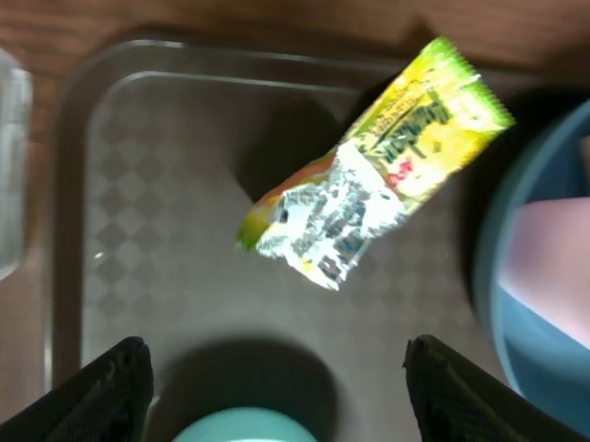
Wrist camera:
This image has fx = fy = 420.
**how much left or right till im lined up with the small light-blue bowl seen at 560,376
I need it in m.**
0.168 to the right

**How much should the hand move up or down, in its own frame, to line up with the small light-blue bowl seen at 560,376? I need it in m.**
0.123 down

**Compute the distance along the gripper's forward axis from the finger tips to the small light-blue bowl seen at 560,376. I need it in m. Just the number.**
0.106

